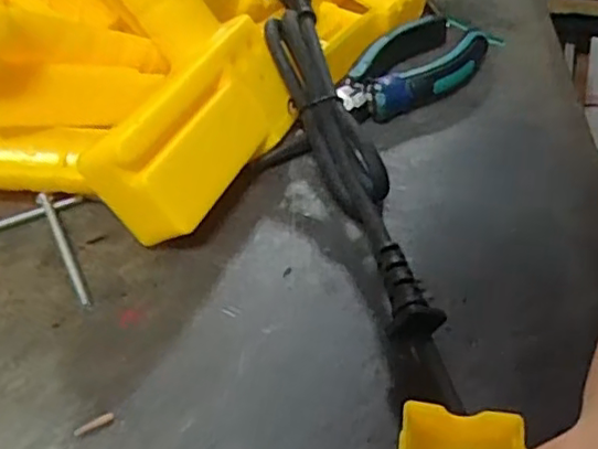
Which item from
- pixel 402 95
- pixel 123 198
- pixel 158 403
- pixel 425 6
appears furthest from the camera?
pixel 425 6

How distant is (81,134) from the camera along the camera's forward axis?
30.5cm

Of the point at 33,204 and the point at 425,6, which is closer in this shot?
the point at 33,204

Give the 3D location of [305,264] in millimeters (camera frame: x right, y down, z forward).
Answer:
(3, 16, 281)

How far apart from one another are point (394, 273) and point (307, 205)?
69 millimetres

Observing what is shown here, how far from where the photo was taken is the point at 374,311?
265 mm

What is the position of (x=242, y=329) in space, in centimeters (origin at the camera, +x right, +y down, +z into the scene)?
(-2.1, 3.9, 26.0)

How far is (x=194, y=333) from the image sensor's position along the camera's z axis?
26.0cm

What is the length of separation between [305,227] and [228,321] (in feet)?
0.187

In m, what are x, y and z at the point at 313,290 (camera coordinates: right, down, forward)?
(0.006, 0.026, 0.272)

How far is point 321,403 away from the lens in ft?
0.782

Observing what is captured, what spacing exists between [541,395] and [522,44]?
239mm

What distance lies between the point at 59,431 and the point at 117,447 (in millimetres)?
20

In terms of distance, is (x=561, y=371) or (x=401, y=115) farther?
(x=401, y=115)

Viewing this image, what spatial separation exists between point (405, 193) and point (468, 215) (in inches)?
1.18

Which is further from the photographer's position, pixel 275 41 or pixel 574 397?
pixel 275 41

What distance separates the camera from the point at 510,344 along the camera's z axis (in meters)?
0.257

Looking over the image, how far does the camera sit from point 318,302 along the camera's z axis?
0.268m

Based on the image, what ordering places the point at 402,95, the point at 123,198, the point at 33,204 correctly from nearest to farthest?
the point at 123,198, the point at 33,204, the point at 402,95

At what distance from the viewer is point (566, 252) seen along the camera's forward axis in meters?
0.287

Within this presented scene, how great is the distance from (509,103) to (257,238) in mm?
163

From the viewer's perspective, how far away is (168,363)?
25.0 cm

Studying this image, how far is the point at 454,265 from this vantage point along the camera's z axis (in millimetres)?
282
